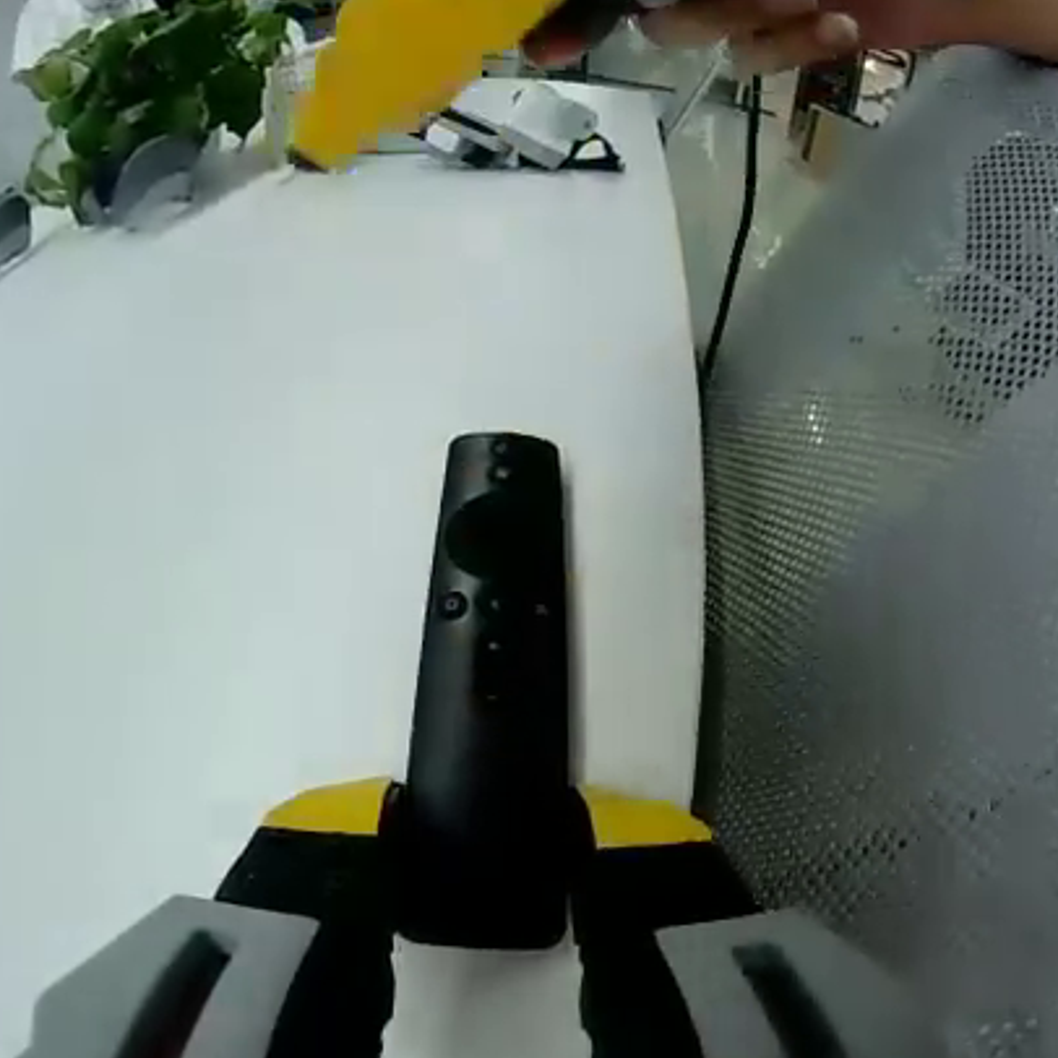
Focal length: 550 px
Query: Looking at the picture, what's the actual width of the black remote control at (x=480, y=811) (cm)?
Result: 3.4
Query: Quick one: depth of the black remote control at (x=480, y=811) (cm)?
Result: 9.8
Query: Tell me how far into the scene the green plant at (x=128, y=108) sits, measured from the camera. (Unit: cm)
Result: 36.4
